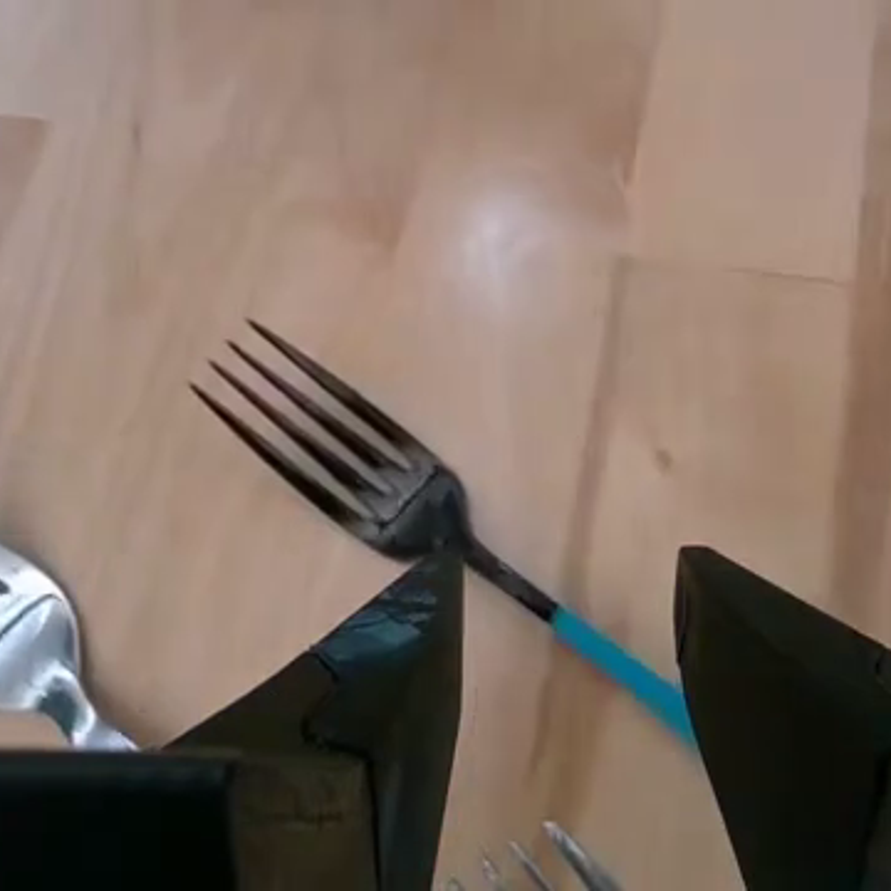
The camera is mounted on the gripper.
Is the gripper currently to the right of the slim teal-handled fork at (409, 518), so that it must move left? Yes.
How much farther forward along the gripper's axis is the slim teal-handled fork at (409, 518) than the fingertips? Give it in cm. Roughly 4.8cm.
